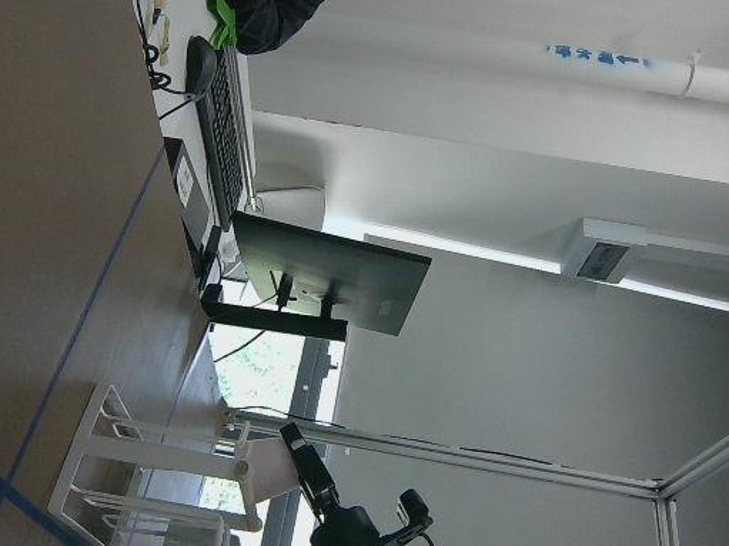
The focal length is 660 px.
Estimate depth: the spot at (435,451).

1.36 meters

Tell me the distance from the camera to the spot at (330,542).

0.77 meters

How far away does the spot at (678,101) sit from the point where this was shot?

2.50 meters

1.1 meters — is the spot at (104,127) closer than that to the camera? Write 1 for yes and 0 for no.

1

